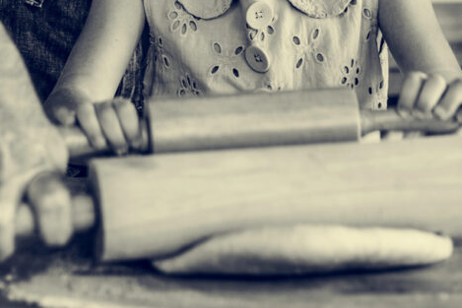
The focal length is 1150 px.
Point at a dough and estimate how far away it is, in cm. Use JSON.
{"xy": [307, 252], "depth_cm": 84.0}
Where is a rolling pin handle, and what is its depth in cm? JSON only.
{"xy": [404, 123], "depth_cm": 95.2}
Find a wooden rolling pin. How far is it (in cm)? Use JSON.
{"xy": [289, 191], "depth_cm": 86.5}
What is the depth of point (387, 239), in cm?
86.1
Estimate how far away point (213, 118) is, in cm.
90.6
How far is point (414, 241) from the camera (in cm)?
87.1
